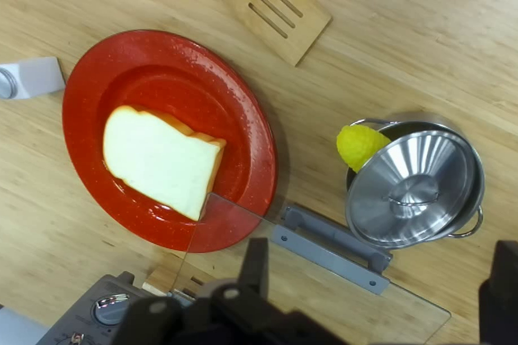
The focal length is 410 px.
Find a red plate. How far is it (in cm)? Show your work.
Pixel: (251, 140)
Opposite edges: (84, 55), (256, 226)
Size in the image = √((256 − 84)² + (226 − 55)²) = 243 px
True size ≈ 25.9 cm
Distance from the camera = focal length × true size / size in the image = 410 × 25.9 / 243 = 43.7 cm
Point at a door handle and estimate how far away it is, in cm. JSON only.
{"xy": [329, 252], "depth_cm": 42.1}
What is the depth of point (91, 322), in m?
0.428
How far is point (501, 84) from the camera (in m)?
0.373
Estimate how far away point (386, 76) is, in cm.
39.2
